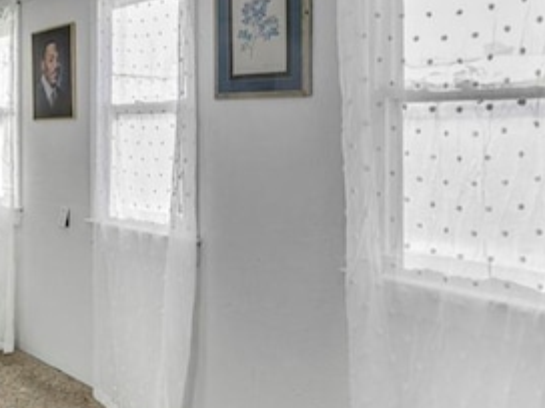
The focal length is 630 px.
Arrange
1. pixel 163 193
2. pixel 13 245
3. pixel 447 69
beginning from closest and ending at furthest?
1. pixel 447 69
2. pixel 163 193
3. pixel 13 245

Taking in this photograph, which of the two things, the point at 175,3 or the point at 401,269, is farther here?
the point at 175,3

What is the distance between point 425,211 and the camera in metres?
2.18

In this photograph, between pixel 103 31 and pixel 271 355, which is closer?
pixel 271 355

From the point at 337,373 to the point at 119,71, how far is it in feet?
5.84

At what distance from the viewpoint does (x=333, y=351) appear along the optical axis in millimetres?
2449

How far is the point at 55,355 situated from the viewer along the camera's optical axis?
3.68m

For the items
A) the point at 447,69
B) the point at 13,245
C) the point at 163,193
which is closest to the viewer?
the point at 447,69

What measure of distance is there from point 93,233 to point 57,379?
92 centimetres

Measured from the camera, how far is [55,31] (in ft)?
11.3

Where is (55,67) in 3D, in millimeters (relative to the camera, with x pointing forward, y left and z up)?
(3457, 1269, 803)

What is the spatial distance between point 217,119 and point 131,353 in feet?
4.06

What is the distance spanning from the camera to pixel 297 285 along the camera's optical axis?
2.53 meters

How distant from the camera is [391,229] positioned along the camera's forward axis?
223 centimetres

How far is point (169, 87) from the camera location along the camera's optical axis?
115 inches

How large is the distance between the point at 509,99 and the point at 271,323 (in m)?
1.23

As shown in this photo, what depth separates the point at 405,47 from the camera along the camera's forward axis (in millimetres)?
2150

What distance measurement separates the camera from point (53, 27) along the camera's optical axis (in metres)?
3.45

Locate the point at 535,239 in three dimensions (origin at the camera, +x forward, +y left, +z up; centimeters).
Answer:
(198, -73, -9)

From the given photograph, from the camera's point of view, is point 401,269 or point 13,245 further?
point 13,245

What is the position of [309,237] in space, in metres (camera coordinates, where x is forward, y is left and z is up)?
(2.47, -0.12, -0.12)

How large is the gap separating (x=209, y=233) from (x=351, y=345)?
82 centimetres

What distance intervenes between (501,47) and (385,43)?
36 cm
